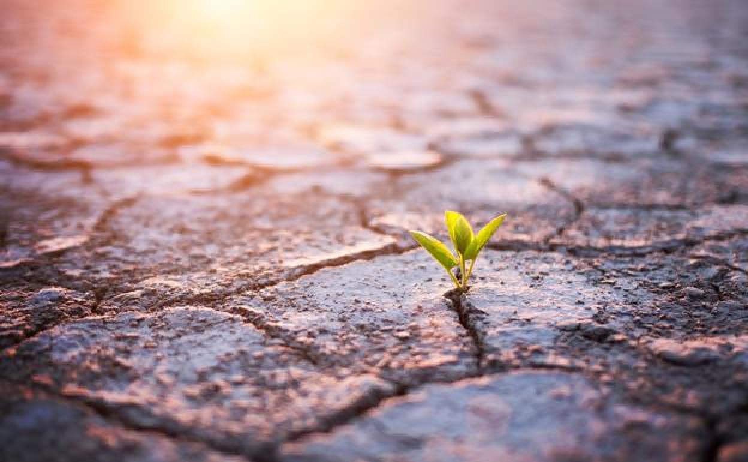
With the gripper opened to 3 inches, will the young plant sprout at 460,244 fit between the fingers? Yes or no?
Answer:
yes
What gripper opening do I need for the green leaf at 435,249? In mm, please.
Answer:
About 9 millimeters, judging by the image.
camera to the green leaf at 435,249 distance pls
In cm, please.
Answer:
It's 50.1 centimeters away.
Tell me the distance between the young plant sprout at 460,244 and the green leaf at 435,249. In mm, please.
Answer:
About 16 millimeters, straight-line.
